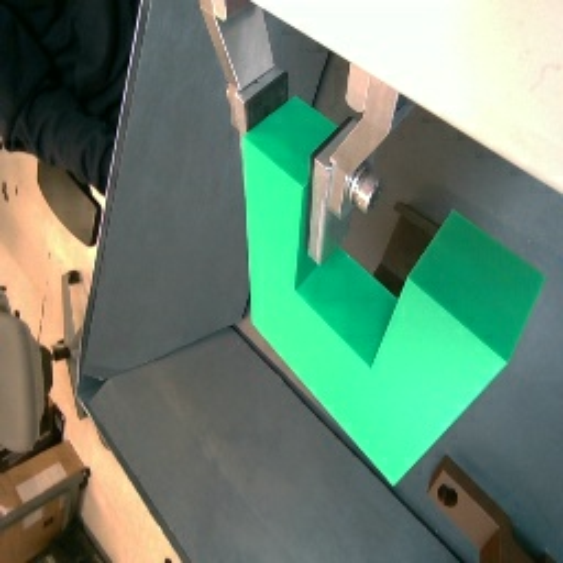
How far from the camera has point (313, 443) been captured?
446mm

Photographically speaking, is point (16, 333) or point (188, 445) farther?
point (16, 333)

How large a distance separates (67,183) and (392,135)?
2.656 ft

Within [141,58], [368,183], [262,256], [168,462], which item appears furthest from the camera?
[168,462]

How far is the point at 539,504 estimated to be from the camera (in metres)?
0.343

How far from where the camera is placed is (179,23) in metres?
0.382

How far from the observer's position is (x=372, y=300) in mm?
150

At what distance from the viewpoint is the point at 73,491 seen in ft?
4.489

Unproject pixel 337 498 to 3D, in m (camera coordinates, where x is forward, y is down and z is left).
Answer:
(0.417, 0.199, -0.076)

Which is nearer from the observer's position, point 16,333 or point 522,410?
point 522,410

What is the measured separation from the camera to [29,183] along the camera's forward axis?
134.2 centimetres

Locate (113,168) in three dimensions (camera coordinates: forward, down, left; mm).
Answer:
(430, -107, 204)

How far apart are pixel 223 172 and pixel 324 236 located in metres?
0.337

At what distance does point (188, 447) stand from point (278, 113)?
0.409 metres

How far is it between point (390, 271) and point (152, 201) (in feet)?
0.991

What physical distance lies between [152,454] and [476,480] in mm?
395

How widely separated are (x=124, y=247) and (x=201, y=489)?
0.846 feet

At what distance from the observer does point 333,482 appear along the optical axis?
0.424 meters

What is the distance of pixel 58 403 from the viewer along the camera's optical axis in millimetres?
1318

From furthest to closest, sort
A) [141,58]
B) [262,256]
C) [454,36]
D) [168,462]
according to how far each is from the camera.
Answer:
[168,462]
[141,58]
[262,256]
[454,36]

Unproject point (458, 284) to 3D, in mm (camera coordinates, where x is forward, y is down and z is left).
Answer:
(100, 1, -54)

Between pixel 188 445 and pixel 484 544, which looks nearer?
pixel 484 544

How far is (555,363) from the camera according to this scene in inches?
12.88
